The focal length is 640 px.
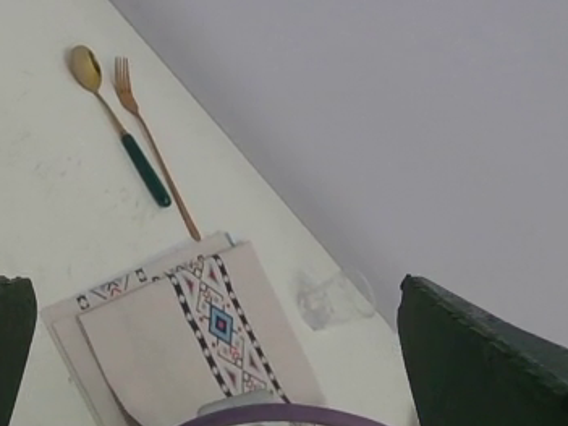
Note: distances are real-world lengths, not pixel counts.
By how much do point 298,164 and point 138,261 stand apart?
32.8cm

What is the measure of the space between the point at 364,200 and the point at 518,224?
0.636 ft

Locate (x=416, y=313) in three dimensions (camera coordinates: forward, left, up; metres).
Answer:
(0.139, -0.028, -0.021)

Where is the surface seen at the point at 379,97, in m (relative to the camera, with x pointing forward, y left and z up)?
(0.776, -0.112, 0.137)

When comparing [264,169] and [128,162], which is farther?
[264,169]

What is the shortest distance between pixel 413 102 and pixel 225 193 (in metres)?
0.25

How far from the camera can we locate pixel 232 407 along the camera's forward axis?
31.2 centimetres

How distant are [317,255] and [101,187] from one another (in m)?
0.37

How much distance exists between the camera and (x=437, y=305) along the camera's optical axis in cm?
12.7

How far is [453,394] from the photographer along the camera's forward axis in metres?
0.12

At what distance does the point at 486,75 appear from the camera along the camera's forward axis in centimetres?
74.2

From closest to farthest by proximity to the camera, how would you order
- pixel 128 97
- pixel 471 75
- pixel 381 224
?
pixel 128 97 < pixel 471 75 < pixel 381 224

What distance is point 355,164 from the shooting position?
32.69 inches

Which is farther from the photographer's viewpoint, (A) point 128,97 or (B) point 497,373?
(A) point 128,97

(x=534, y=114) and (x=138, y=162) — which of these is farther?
(x=534, y=114)

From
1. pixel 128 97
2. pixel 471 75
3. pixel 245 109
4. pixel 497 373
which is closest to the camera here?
pixel 497 373

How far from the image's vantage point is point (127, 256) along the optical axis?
0.56 metres

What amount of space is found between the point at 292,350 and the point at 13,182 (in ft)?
1.18

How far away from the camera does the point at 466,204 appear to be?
0.84 m

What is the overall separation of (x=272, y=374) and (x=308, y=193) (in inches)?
11.25

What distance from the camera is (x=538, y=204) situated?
82.4cm

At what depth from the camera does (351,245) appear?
0.90 metres

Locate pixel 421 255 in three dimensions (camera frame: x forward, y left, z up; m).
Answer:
(0.894, -0.186, -0.058)
